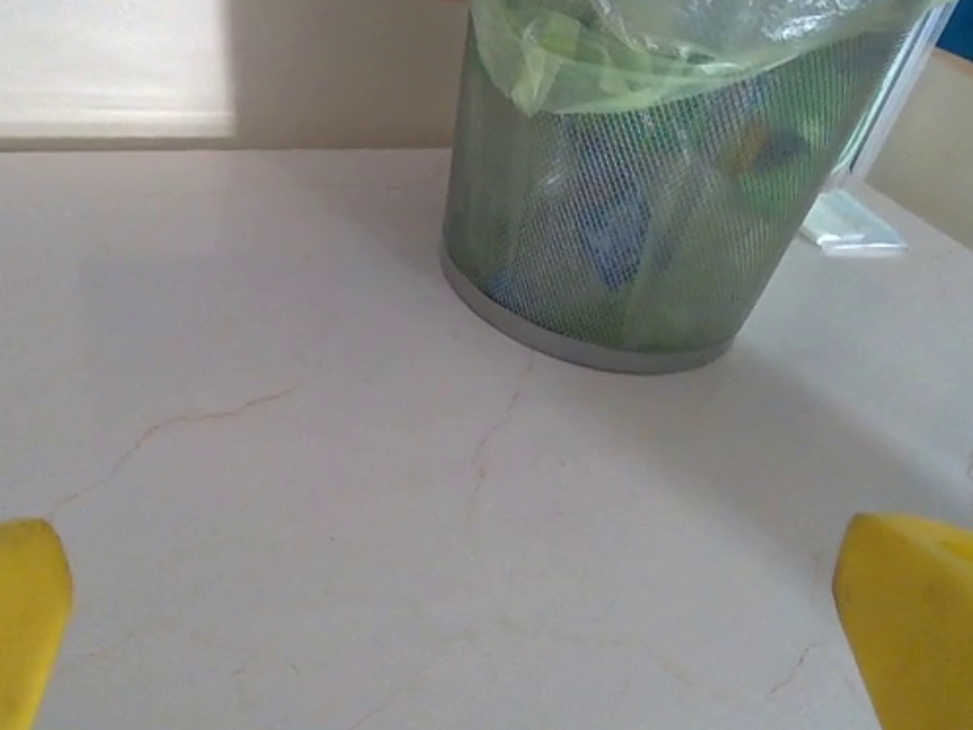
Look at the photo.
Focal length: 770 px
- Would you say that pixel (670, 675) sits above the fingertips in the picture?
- No.
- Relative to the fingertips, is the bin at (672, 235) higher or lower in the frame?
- The bin at (672, 235) is higher in the frame.
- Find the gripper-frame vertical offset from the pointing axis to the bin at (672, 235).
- You'd move 3.3 in down.
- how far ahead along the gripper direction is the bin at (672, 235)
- Around 11.8 in forward.
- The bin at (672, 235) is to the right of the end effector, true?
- yes
